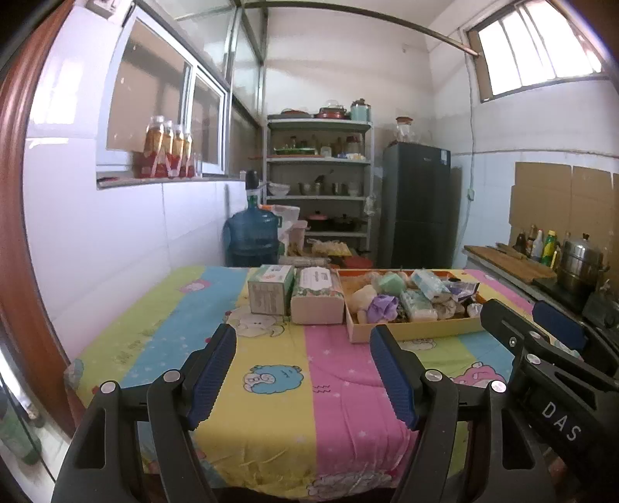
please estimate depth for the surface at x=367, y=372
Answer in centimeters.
28.1 centimeters

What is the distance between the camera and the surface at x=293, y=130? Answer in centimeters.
219.0 centimeters

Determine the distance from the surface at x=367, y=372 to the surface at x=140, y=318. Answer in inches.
16.5 inches

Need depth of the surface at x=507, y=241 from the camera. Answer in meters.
1.328 meters

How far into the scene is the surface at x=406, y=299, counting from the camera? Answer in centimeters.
39.7 centimeters

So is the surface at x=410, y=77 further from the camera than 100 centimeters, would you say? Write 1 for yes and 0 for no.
1

